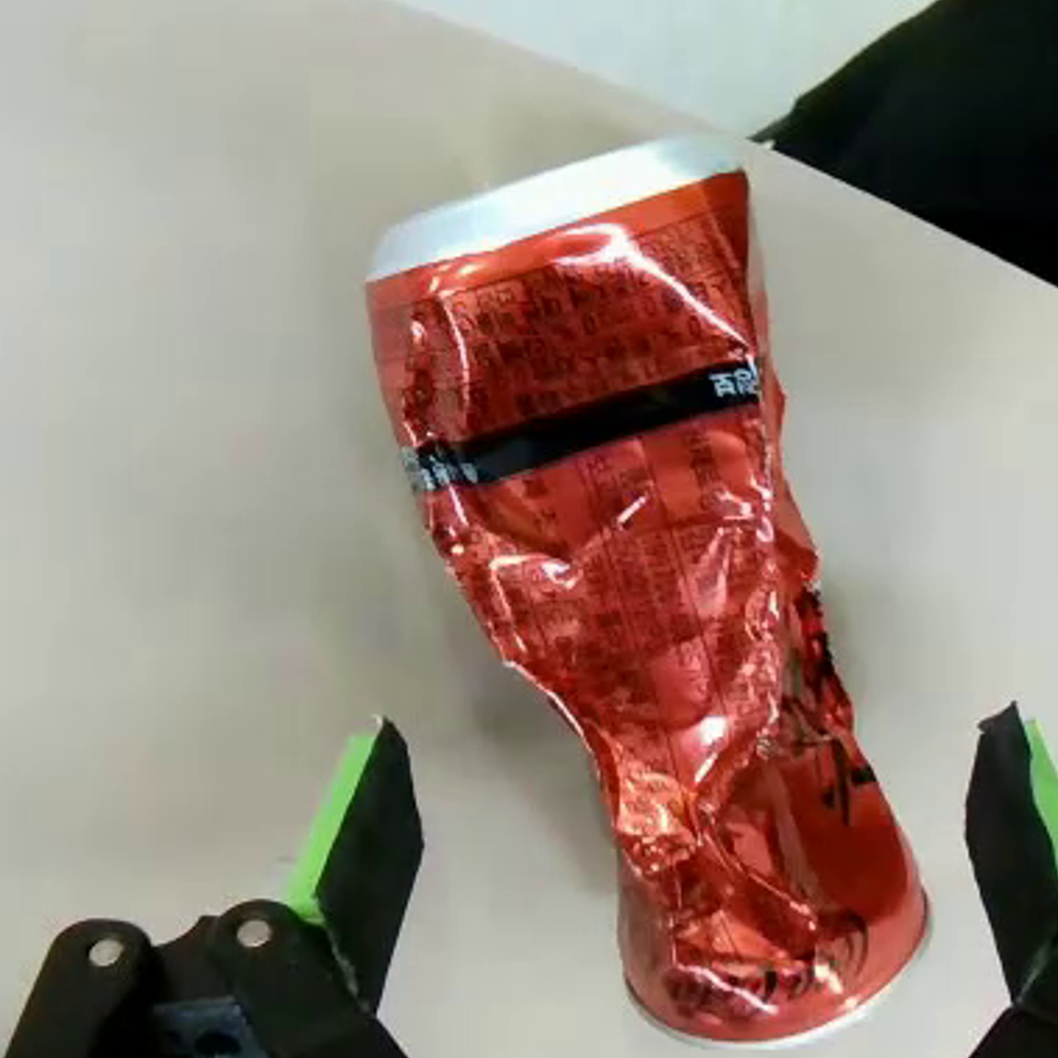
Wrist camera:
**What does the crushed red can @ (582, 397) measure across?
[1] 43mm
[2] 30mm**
[1]

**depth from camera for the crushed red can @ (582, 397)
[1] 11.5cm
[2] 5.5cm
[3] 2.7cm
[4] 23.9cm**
[1]

